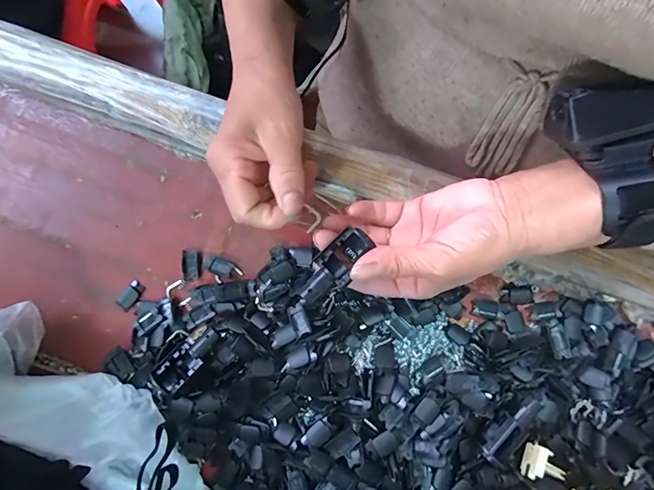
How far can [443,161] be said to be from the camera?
1.117ft

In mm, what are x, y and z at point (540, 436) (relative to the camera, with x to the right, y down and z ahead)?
(154, 138, 275)

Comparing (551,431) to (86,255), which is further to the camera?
(86,255)

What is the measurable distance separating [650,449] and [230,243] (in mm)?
342

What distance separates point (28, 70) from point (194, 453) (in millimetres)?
326

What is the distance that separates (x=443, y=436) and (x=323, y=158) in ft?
0.717

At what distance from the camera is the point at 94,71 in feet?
0.997

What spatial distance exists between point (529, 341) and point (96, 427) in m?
0.324

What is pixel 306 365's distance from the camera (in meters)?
0.269

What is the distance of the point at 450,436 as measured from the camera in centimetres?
26.3

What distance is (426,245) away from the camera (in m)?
0.219

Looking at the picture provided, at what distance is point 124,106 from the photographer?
303 millimetres

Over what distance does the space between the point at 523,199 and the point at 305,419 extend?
0.681 feet

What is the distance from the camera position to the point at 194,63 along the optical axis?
65.2cm

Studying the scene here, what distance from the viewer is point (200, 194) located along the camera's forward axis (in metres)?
0.313

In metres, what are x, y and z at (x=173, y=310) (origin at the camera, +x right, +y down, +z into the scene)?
(-0.121, 0.052, 0.301)

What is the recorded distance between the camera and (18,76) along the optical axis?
1.006 ft

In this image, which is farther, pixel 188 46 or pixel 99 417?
pixel 188 46

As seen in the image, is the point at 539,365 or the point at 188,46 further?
the point at 188,46

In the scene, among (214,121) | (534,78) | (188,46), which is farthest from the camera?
(188,46)

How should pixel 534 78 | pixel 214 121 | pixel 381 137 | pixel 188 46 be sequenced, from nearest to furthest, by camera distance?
pixel 534 78 → pixel 214 121 → pixel 381 137 → pixel 188 46

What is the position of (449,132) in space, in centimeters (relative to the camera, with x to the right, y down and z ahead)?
(10.1, -9.2, 31.3)
